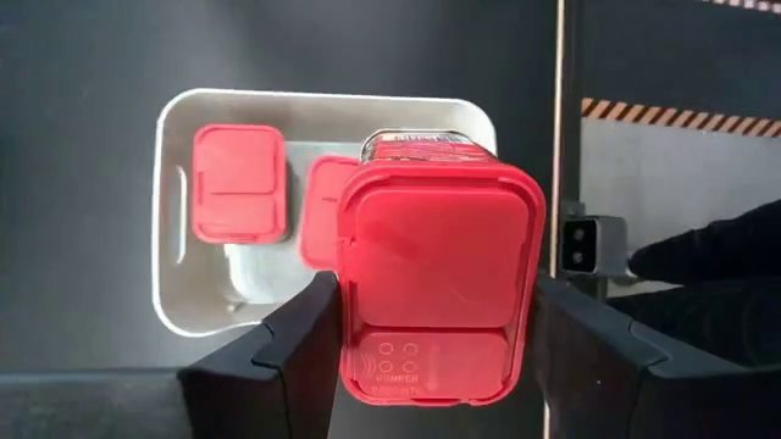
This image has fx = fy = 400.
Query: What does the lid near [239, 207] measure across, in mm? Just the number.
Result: 48
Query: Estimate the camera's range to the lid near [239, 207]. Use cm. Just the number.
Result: 21.5
